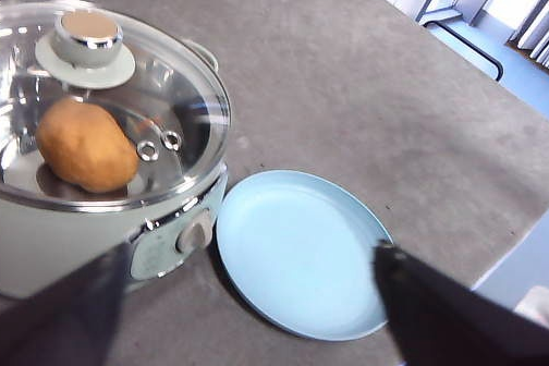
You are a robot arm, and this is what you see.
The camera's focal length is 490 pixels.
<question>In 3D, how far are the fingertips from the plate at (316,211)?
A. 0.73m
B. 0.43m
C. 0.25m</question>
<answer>B</answer>
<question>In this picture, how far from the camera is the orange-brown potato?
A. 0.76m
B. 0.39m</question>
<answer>B</answer>
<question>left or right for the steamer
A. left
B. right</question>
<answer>A</answer>
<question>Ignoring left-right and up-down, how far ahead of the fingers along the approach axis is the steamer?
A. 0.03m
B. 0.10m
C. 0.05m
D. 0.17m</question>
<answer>D</answer>
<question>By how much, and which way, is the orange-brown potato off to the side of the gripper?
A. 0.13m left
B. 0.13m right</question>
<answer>A</answer>
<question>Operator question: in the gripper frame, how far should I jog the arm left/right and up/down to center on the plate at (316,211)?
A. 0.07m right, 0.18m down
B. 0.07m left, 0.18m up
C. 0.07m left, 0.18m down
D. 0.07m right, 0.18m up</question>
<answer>A</answer>
